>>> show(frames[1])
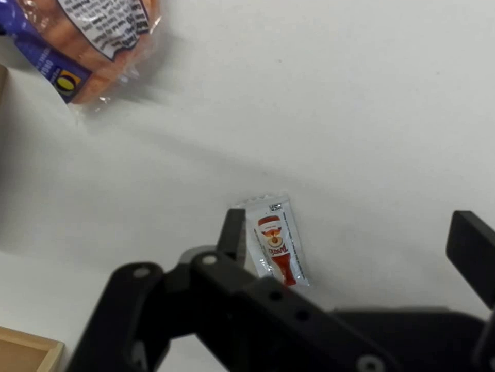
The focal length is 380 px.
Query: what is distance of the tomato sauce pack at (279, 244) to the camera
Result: 27.3 cm
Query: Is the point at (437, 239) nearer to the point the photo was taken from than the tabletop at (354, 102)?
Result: no
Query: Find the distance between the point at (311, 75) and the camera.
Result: 22.6 cm
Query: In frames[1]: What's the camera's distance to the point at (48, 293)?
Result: 29.6 cm
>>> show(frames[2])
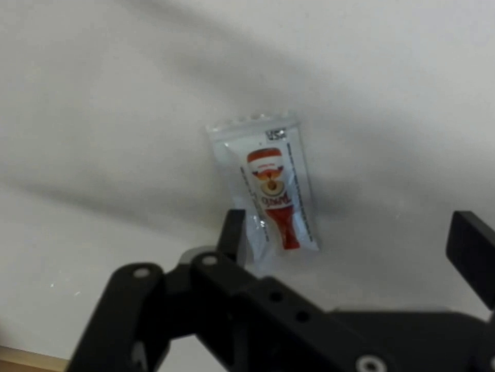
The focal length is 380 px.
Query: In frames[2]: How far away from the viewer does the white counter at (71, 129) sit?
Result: 16.8 cm
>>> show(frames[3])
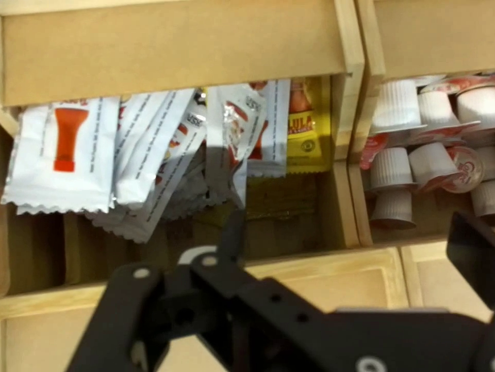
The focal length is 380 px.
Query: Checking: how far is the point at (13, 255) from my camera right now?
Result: 18.7 cm
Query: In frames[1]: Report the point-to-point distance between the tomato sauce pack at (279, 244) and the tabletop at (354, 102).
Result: 11.2 cm
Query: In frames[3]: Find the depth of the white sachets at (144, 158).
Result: 18.6 cm
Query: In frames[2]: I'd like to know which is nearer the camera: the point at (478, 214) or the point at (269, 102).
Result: the point at (269, 102)
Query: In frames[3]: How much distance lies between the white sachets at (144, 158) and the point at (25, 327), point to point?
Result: 8.5 cm
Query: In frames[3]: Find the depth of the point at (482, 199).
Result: 28.7 cm
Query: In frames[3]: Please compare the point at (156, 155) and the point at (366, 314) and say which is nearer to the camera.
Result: the point at (366, 314)
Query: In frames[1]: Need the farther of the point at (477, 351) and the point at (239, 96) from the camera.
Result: the point at (239, 96)
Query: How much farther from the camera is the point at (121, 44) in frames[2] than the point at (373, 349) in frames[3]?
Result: 7.6 cm
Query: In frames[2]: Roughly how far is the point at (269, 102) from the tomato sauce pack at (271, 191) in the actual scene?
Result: 4.4 cm
